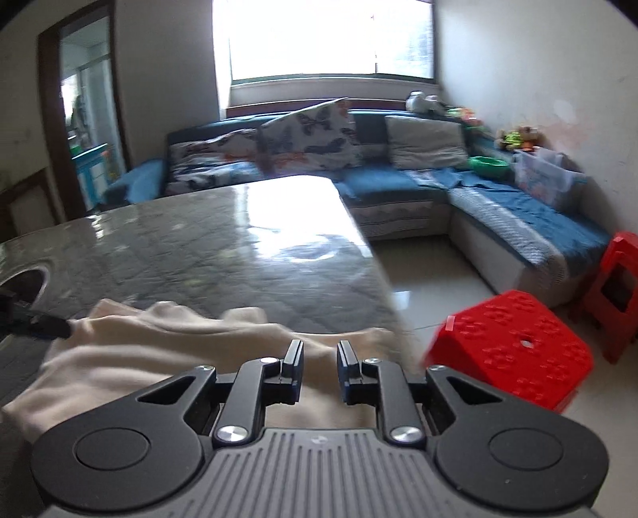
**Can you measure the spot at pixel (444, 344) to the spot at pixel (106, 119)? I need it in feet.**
~15.6 ft

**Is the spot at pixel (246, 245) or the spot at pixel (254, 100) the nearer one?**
The spot at pixel (246, 245) is nearer the lens.

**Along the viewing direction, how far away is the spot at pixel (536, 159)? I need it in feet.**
I'd say 4.1 ft.

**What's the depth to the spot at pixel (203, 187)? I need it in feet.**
Roughly 5.2 ft from the viewpoint.

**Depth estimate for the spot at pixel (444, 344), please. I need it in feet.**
It's 1.7 ft away.

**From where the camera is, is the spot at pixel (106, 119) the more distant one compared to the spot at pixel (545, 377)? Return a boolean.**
true

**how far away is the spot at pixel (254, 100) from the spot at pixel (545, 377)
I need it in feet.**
The distance is about 9.0 ft.

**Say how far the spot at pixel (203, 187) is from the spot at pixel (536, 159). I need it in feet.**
6.3 ft or so.

